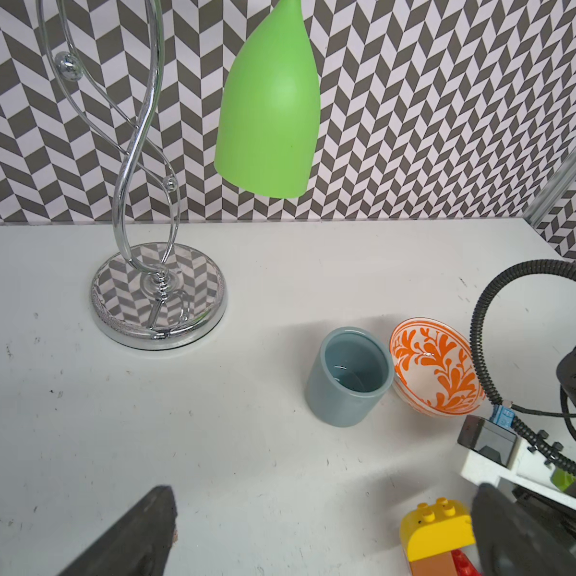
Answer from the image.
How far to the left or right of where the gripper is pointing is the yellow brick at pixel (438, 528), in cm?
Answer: About 10.1 cm right.
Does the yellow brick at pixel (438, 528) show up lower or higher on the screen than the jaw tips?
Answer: The yellow brick at pixel (438, 528) is lower in the photo.
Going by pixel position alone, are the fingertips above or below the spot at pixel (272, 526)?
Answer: The fingertips appear above the spot at pixel (272, 526) in the picture.
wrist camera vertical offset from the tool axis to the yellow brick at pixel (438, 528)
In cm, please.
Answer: Roughly 16.6 cm down.
